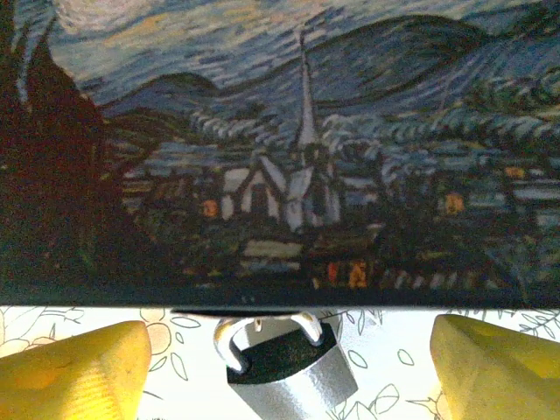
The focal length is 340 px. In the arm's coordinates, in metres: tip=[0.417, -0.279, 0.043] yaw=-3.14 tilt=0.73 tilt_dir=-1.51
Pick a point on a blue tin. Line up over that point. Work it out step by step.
Blue tin: at (280, 130)
Going straight down, the gripper lands at: (289, 335)
Error right in the picture ≈ 0.001 m
Error up in the picture ≈ 0.034 m
Picture right, in the arm's axes = (cos(yaw), sin(yaw)) = (cos(-3.14), sin(-3.14)) = (-1.000, -0.002)
Picture up, in the arm's axes = (-sin(yaw), cos(yaw)) = (0.002, -1.000)
Move = error right · picture right + error up · picture up = 0.001 · (-1.000, -0.002) + 0.034 · (0.002, -1.000) = (-0.001, -0.034) m
Goal = tip + move = (0.417, -0.279) + (-0.001, -0.034) = (0.416, -0.313) m
Length of the move = √((-0.001)² + (-0.034)²) = 0.034 m
Already lined up (within 0.02 m)? 0.034 ≥ 0.02, so no
